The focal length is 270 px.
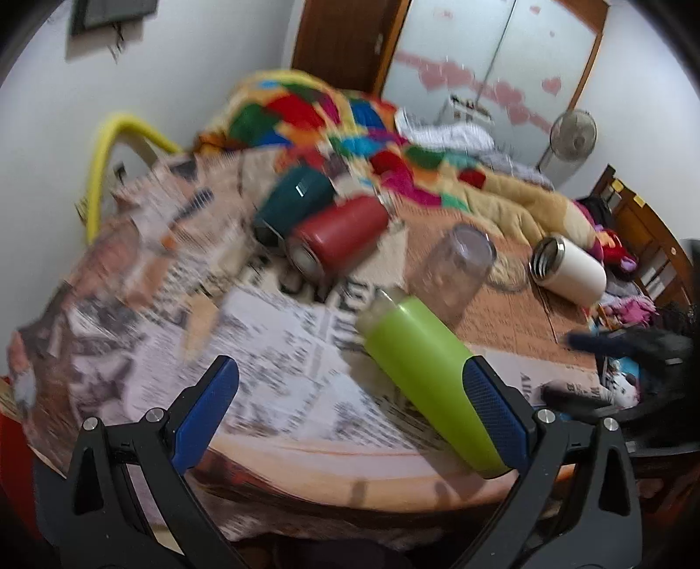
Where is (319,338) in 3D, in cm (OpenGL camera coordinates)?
(-2.7, -5.0, -23.6)

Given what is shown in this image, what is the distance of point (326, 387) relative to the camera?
0.209 metres

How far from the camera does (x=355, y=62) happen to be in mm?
1920

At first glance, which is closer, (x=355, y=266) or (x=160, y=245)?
(x=355, y=266)

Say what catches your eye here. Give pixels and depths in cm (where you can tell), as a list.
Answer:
- white cup (568, 269): 29.0 cm
- lime-green cup (430, 381): 18.4 cm
- red cup (339, 234): 25.0 cm
- clear tumbler (450, 276)
- dark teal cup (293, 201): 25.8 cm
- patchwork blanket (333, 118): 69.4 cm

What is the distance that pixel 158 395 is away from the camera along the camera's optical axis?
0.615 ft

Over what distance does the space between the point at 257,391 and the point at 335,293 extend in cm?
12.3

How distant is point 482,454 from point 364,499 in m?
0.097

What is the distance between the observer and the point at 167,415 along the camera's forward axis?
0.064 metres

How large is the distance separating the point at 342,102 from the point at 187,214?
672 millimetres

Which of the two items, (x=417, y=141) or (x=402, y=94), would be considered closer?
(x=417, y=141)

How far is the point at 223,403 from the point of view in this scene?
0.301ft

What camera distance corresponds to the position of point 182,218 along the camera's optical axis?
0.390 metres

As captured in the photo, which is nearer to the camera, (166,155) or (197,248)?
(197,248)

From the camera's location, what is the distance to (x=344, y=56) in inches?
74.23

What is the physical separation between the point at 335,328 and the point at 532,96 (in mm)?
2361

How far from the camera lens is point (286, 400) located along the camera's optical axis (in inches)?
7.69

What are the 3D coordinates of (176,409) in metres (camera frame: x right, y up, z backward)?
(-0.057, -0.042, -0.067)
